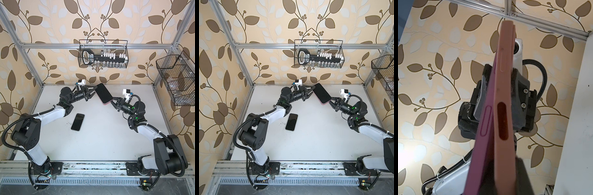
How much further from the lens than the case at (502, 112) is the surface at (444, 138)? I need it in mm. about 733 mm
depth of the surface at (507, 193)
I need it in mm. about 73 mm
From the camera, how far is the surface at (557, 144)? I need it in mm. about 771 mm
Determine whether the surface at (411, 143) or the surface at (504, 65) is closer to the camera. the surface at (504, 65)
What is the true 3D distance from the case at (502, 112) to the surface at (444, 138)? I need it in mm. about 798 mm
